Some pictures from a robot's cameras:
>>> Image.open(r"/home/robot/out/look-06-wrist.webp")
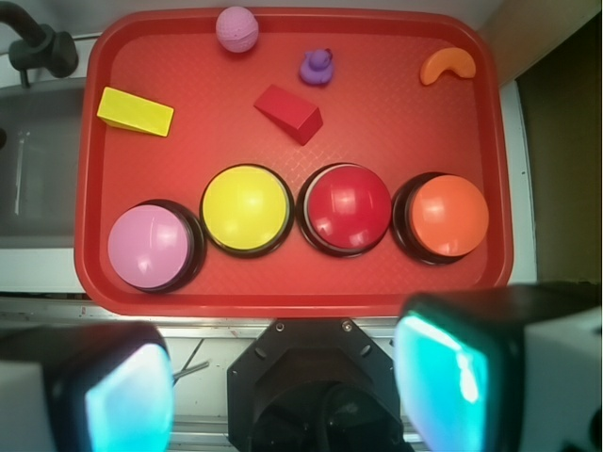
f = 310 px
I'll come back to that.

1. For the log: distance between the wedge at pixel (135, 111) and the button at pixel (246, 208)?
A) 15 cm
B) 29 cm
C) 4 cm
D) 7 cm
A
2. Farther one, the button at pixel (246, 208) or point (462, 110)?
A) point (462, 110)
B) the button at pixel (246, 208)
A
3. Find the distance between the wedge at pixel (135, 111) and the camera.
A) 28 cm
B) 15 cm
A
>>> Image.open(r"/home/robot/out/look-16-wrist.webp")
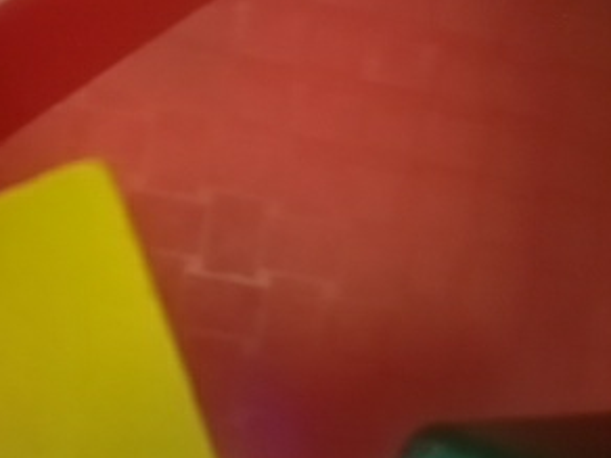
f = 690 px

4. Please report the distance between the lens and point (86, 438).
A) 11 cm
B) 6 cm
B
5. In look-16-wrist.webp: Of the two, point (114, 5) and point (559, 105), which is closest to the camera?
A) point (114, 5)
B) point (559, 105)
A
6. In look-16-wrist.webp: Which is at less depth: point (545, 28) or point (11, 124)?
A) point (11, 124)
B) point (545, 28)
A
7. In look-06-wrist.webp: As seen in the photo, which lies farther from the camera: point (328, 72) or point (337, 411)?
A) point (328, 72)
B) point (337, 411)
A
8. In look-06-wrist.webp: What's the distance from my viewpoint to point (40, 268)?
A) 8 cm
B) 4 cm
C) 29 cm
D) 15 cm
C
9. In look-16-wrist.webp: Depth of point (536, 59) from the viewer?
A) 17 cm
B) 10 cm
B
